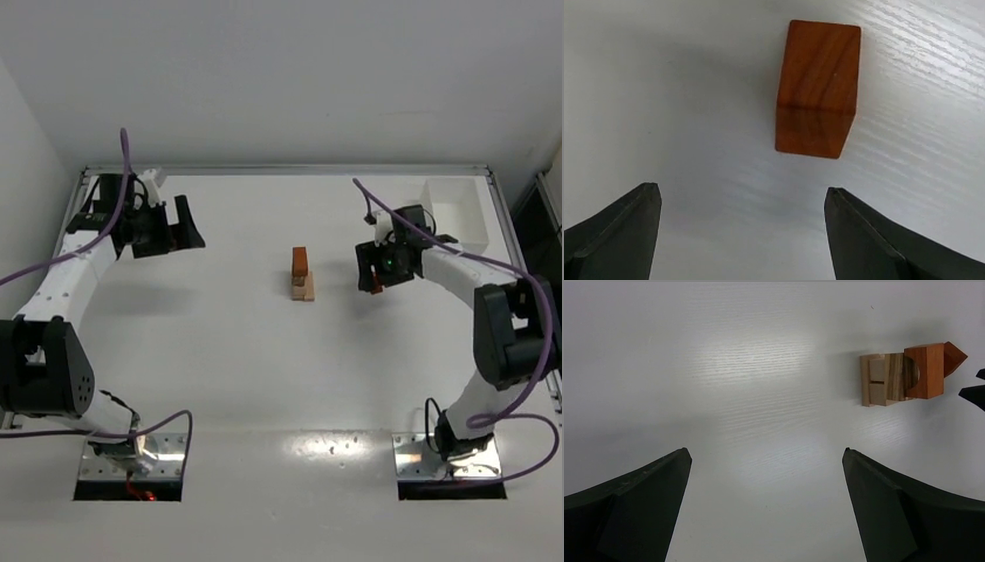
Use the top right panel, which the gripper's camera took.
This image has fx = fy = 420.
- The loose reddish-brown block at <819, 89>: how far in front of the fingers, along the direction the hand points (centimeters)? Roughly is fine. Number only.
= 4
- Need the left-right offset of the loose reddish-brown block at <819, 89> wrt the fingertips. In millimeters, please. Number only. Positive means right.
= +30
